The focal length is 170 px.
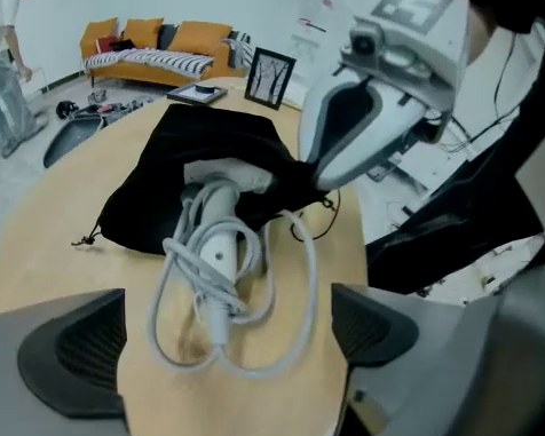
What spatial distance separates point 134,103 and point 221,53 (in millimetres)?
748

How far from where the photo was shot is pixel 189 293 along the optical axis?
0.144 meters

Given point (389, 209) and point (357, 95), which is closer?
point (357, 95)

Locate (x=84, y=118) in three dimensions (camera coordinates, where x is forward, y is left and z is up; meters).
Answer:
(0.537, 1.074, 0.593)

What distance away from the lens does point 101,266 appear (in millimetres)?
116

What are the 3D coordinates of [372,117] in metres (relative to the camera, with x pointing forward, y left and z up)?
(0.107, -0.074, 0.069)

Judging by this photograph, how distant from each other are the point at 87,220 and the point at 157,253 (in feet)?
0.326

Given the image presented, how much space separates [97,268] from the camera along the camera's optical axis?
113 mm

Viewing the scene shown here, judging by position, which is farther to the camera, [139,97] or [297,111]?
[139,97]

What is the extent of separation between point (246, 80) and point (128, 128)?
1.786 feet

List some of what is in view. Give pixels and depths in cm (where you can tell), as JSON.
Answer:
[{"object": "handle", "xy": [220, 254], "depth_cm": 13.2}, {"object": "bag", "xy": [214, 133]}, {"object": "orange sofa", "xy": [158, 41]}]

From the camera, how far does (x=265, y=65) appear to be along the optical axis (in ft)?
1.211

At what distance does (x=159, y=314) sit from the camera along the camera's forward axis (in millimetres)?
124

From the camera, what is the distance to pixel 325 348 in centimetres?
16.2

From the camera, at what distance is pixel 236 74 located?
1052 mm

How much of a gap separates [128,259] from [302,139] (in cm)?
19.8

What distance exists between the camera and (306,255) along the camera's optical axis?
0.711 feet

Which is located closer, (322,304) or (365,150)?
(365,150)
